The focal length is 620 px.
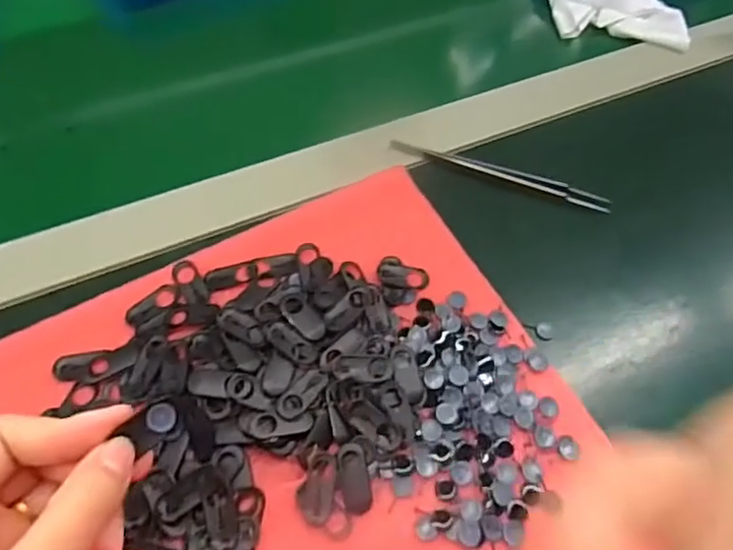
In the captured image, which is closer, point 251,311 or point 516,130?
point 251,311

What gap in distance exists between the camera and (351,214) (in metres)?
0.389

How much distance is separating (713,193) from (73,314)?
464mm

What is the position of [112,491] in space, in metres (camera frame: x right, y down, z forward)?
(-0.087, 0.072, 0.228)

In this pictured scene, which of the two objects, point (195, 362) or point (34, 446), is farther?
point (195, 362)

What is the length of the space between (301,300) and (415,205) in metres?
0.101

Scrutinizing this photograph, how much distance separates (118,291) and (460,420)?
0.205 metres

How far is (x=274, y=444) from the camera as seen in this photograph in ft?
1.069

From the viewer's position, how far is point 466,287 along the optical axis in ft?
1.238

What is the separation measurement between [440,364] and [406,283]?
0.171 feet

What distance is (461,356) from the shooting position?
1.166ft

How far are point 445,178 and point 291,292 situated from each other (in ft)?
0.472

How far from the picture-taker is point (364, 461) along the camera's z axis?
0.327 meters

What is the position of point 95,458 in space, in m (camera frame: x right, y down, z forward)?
(-0.094, 0.062, 0.230)

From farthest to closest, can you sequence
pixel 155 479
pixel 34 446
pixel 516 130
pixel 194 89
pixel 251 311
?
pixel 194 89 → pixel 516 130 → pixel 251 311 → pixel 155 479 → pixel 34 446

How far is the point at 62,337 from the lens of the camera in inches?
13.77

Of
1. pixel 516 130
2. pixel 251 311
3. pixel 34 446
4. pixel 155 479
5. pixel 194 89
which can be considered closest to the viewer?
pixel 34 446

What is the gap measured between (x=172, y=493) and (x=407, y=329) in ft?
0.473

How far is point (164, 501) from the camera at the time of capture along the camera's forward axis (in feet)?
1.023

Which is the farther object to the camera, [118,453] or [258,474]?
[258,474]

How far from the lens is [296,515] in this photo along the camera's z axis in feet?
1.047

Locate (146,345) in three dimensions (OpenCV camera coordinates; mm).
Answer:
(-118, 36, 346)

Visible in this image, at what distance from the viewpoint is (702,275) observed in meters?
0.457
